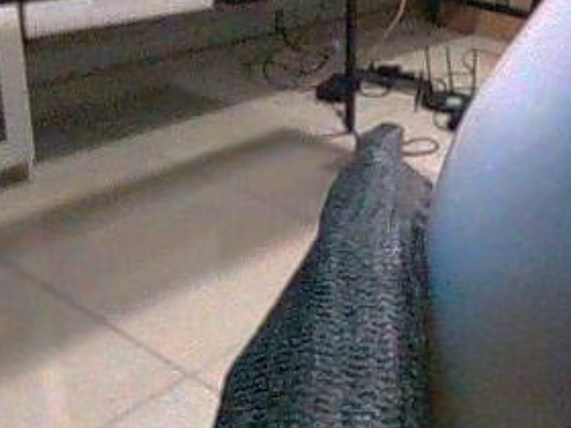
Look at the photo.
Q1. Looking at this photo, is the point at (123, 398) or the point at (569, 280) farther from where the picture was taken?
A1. point at (123, 398)

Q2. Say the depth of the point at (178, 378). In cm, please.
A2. 123

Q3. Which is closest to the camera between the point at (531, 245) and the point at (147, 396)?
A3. point at (531, 245)

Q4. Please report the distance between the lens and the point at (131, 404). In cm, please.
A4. 119

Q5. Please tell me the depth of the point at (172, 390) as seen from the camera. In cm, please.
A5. 121

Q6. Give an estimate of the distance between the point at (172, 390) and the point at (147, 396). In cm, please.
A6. 3

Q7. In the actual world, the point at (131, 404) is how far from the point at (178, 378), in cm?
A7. 7

